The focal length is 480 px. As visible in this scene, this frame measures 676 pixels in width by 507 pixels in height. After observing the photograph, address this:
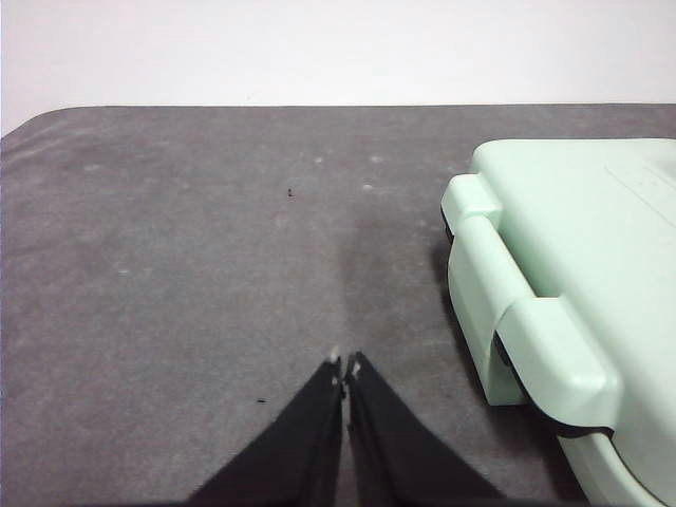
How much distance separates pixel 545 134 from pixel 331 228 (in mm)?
347

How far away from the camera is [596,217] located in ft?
0.794

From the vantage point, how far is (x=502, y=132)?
1.965 ft

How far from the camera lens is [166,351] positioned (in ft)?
0.917

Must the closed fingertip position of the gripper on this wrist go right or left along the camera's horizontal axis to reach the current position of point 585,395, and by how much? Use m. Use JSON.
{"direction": "right", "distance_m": 0.082}

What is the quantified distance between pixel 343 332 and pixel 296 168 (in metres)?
0.252

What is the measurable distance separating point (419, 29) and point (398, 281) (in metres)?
0.440

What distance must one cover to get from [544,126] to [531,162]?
366 millimetres

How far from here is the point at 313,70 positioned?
0.656m

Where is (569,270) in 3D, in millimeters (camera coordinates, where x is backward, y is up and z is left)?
(-207, -7, -96)

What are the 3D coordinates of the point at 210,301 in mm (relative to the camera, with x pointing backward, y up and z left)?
(-317, -31, 89)

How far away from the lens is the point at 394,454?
2.97 inches

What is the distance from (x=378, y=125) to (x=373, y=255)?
0.990ft

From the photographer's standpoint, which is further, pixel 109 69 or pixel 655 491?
pixel 109 69

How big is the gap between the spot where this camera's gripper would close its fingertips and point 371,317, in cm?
18.4

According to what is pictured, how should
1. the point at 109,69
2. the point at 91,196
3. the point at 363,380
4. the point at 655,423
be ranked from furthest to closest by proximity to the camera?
the point at 109,69 > the point at 91,196 > the point at 655,423 > the point at 363,380

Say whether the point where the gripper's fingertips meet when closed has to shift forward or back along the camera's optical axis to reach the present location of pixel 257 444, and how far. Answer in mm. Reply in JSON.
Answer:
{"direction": "back", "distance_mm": 44}

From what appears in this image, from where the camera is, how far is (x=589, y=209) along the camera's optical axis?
24.9 cm

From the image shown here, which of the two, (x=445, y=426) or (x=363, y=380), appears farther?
(x=445, y=426)

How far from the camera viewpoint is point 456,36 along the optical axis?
0.645 m

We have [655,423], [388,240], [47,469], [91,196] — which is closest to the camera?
[655,423]

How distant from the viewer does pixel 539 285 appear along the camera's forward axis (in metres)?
0.220

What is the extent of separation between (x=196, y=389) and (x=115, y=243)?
0.571 feet

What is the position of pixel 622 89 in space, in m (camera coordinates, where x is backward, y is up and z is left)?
(-0.700, 0.240, -0.402)

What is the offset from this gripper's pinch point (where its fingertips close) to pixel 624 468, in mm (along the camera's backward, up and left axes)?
(-39, -43, -93)

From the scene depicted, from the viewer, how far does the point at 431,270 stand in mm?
350

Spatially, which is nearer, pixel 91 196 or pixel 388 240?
pixel 388 240
